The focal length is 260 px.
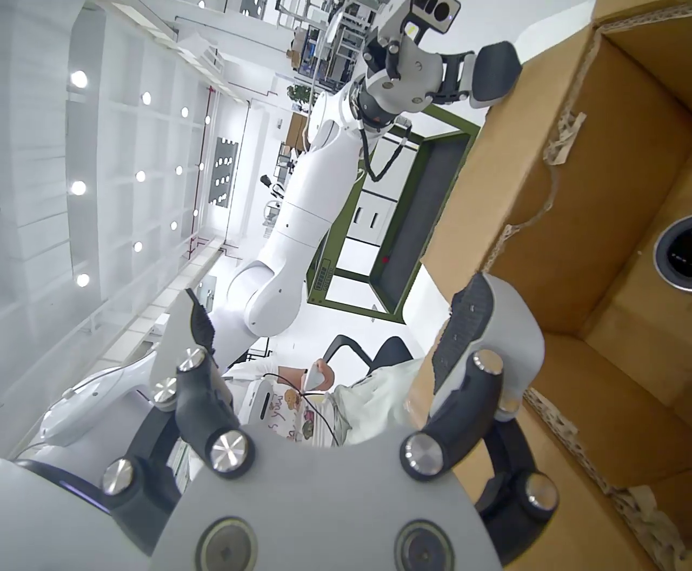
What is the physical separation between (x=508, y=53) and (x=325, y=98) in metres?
0.24

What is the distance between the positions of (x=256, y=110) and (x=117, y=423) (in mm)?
7180

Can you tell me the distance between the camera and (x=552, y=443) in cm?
12.8

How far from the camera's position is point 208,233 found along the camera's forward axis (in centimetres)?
683.7

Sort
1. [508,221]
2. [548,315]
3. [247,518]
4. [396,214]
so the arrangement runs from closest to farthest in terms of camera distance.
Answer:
1. [247,518]
2. [508,221]
3. [548,315]
4. [396,214]

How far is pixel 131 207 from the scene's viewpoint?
474.8 cm

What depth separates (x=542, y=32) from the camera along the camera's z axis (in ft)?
1.13

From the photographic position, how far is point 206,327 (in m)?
0.10

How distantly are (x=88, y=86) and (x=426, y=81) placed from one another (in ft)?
17.59

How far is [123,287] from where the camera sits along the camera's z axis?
16.722 ft

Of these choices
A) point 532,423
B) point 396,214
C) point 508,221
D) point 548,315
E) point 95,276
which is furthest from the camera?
point 95,276

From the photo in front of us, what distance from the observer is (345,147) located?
1.123 ft

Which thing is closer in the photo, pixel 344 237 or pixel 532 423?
pixel 532 423

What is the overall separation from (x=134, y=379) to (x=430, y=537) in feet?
1.42

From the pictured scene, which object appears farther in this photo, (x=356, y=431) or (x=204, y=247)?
(x=204, y=247)

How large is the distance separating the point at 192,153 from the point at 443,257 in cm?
736.5

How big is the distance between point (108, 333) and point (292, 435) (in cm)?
613.5

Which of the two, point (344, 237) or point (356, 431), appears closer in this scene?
point (356, 431)

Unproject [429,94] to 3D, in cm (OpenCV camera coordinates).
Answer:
(10.1, -19.0, 26.0)

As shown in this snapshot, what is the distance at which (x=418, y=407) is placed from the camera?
0.25m

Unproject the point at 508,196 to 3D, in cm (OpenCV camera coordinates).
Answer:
(13.7, -6.2, 19.3)

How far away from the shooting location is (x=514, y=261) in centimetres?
20.7

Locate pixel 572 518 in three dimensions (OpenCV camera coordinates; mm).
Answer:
(119, 121, 108)
